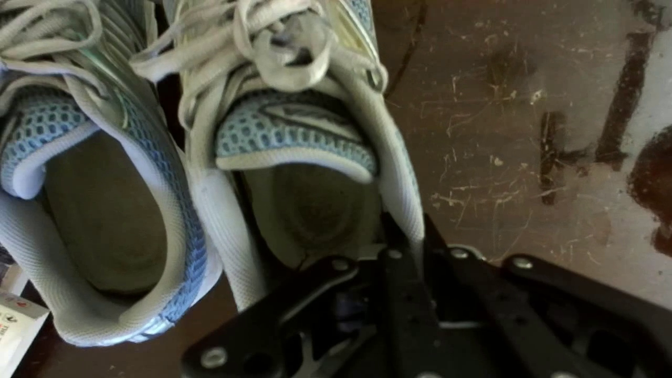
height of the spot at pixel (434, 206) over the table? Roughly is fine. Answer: approximately 0.00 m
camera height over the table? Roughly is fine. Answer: approximately 0.27 m
